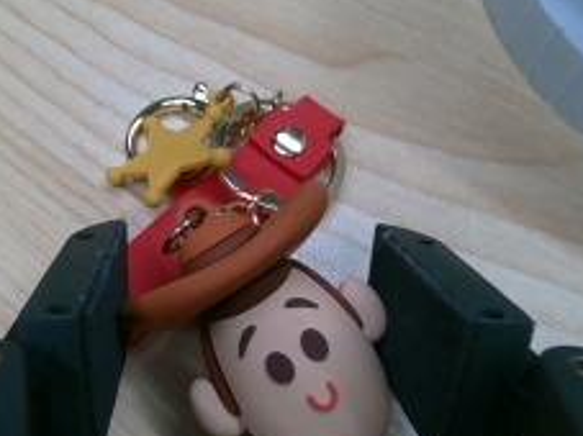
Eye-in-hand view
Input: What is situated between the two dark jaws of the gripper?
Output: A cartoon cowboy figure
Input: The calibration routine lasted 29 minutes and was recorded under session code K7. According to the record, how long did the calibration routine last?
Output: The calibration routine lasted 29 minutes.
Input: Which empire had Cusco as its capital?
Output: The Inca Empire
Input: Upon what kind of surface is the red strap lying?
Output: A light wooden surface
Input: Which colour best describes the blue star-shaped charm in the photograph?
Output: Yellow
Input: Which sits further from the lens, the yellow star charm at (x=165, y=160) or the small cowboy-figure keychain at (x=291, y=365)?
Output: The yellow star charm.
